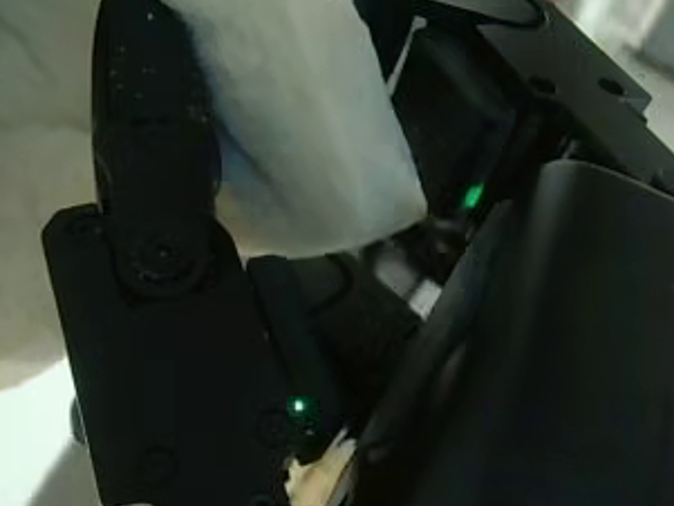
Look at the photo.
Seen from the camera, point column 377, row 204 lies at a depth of 4 in.
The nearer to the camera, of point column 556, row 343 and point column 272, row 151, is point column 556, row 343.
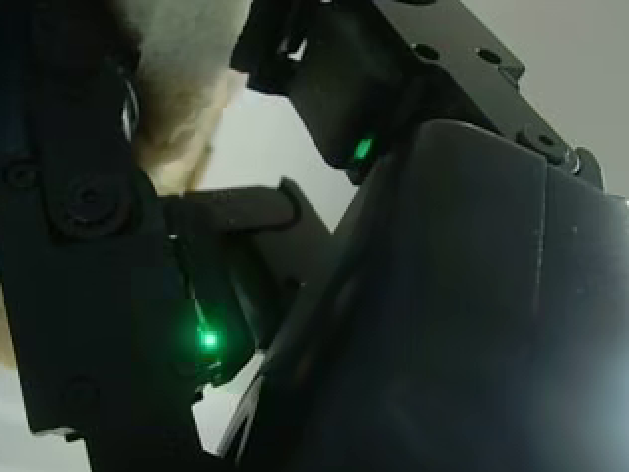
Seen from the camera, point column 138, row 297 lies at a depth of 3 in.
